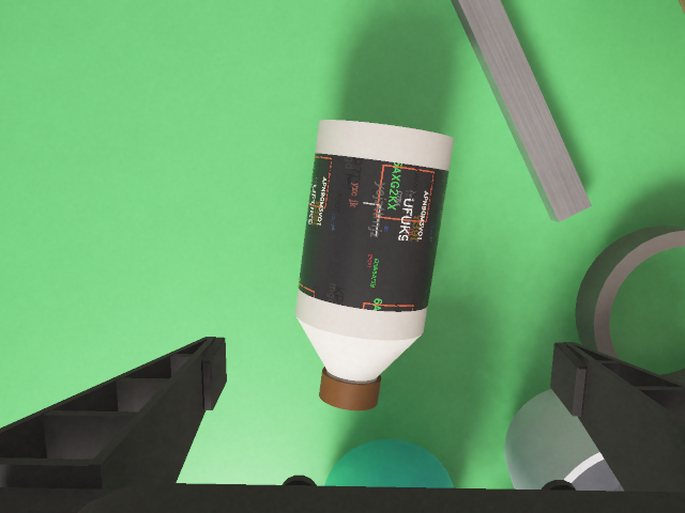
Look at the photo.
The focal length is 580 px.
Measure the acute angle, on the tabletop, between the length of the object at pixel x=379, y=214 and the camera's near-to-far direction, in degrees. 7
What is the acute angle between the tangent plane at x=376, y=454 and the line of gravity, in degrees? 2
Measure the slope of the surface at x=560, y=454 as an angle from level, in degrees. 89
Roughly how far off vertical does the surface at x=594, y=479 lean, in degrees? 90
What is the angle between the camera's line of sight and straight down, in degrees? 8
